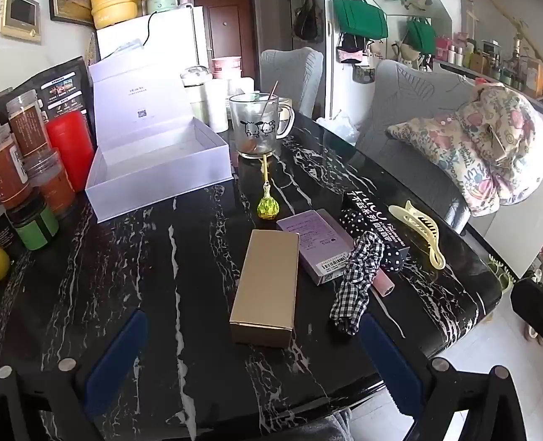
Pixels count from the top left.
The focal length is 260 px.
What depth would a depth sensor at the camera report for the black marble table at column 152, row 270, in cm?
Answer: 25.1
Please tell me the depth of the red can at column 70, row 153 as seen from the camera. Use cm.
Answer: 35.1
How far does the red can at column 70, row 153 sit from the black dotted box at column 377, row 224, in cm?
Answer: 50.7
